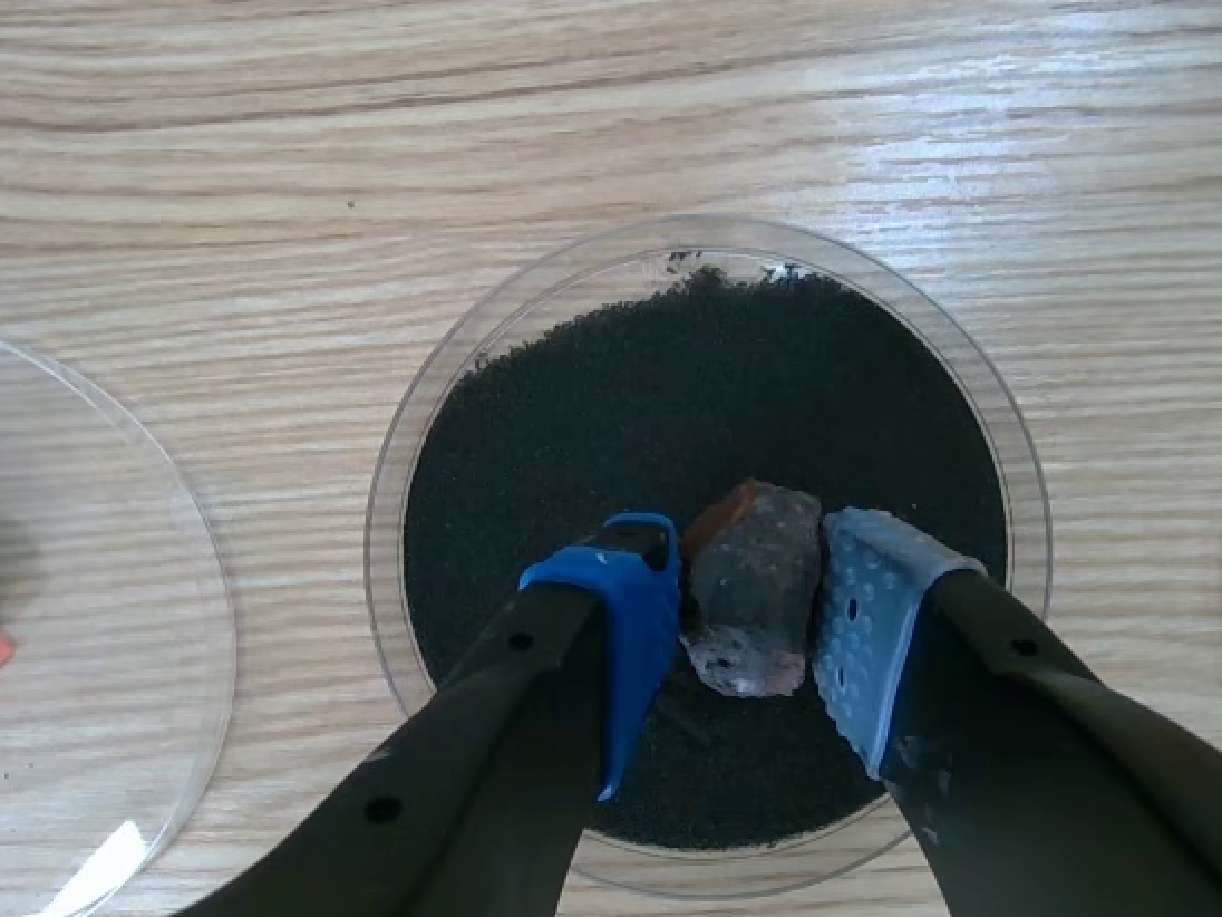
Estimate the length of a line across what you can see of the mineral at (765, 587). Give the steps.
Physical size ≈ 2.1 cm
Opposite edges: (685, 587), (819, 587)
Size in pixels = 819 - 685 = 134 px
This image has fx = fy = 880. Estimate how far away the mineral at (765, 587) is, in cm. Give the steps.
Depth = focal length · physical size / size in pixels = 880 · 2.1 / 134 = 13.8 cm
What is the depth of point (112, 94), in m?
0.127
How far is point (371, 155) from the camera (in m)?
0.127
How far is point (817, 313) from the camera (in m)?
0.126
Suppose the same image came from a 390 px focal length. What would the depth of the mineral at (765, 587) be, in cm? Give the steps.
Depth = focal length · physical size / size in pixels = 390 · 2.1 / 134 = 6.1 cm
